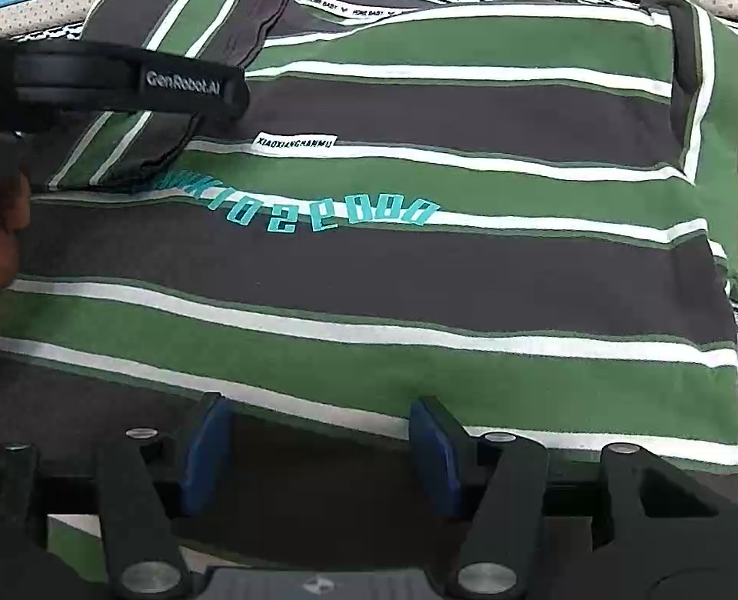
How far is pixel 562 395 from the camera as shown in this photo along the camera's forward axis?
0.160 m

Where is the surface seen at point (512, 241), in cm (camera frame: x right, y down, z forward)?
(5.0, -2.0, 19.7)

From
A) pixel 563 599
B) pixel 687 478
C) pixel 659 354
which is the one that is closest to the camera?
pixel 563 599

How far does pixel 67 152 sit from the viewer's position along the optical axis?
10.29 inches

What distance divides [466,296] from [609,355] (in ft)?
0.166

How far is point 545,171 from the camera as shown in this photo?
21.4 cm

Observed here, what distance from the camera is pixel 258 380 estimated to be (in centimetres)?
17.6

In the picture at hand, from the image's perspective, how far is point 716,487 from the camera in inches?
5.25

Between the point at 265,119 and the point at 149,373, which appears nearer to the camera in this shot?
the point at 149,373

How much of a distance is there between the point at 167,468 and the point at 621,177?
0.192 meters

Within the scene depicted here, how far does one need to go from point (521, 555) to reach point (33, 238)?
0.807 feet

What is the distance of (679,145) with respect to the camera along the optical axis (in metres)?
0.211

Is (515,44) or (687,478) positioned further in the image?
(515,44)

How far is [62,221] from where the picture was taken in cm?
23.4

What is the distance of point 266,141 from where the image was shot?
24.5 centimetres

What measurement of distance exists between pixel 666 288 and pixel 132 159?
23.2 cm

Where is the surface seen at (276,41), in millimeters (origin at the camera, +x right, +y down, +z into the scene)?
(-48, -139, 286)

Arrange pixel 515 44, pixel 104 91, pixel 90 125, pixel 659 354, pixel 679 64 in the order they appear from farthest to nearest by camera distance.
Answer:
pixel 90 125 > pixel 515 44 > pixel 679 64 > pixel 659 354 > pixel 104 91

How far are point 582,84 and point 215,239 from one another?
0.562ft

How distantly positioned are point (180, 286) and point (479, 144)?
0.131 m

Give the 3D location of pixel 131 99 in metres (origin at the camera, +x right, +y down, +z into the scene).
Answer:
(-0.067, -0.057, 0.147)

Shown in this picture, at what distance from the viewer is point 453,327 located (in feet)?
0.591

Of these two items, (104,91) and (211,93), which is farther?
(211,93)
